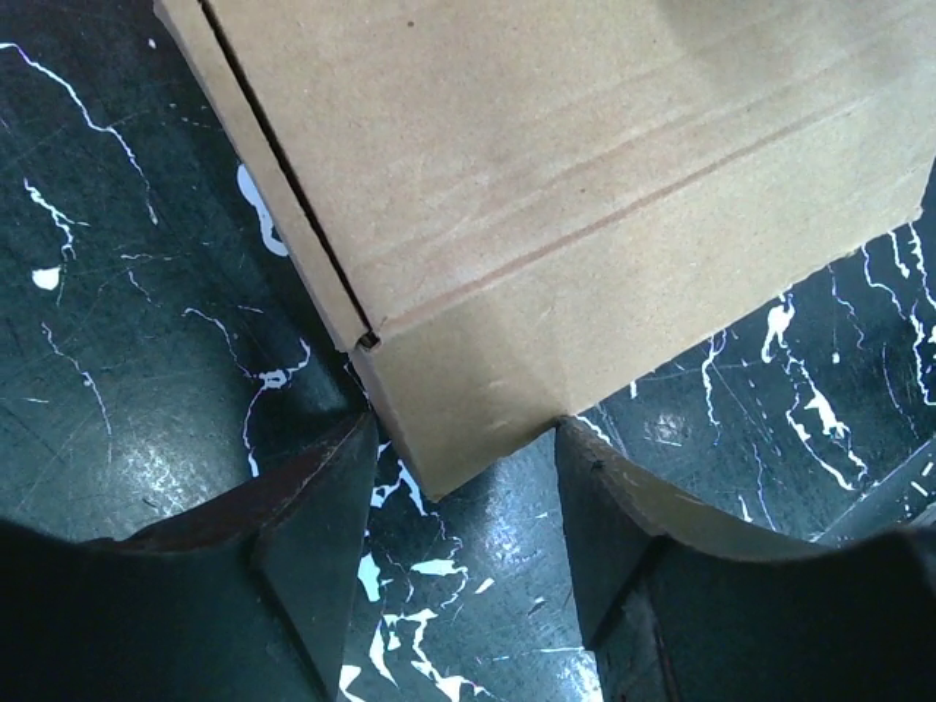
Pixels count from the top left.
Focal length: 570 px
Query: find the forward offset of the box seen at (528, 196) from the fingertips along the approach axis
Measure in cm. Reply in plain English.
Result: The box is 1.8 centimetres ahead.
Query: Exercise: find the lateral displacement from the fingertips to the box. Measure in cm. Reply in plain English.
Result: It's 1.4 centimetres to the right.
